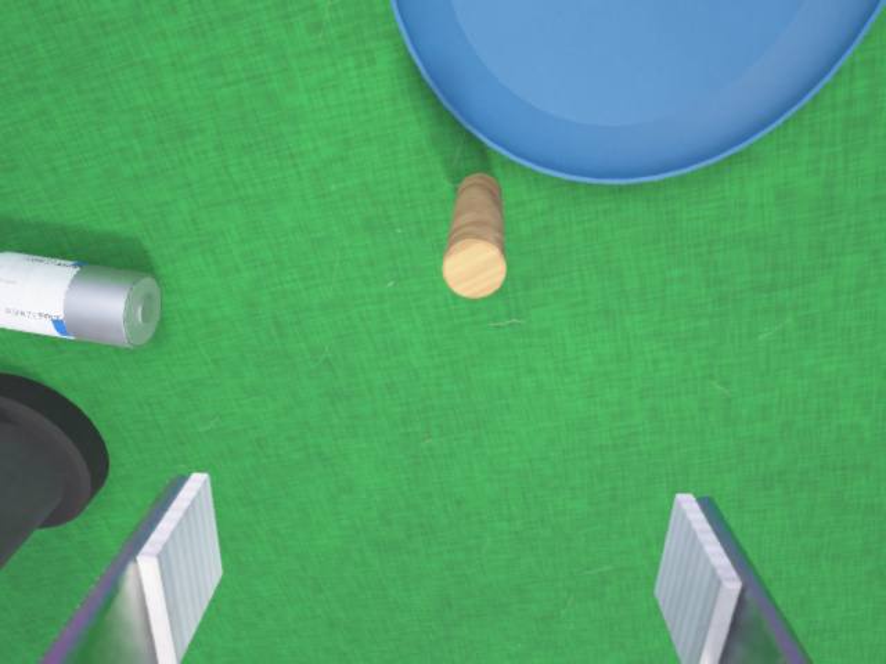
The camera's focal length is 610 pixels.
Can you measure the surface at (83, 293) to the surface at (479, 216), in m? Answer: 0.169 meters
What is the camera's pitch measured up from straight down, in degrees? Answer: 28 deg
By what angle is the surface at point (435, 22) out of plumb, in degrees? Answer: 59 deg
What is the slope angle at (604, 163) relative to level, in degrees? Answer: 40 deg
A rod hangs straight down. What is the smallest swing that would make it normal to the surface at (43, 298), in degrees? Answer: 27 deg
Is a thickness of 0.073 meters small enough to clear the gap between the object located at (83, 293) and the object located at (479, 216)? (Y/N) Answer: Y
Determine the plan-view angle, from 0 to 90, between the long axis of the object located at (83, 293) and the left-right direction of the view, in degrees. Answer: 8 deg
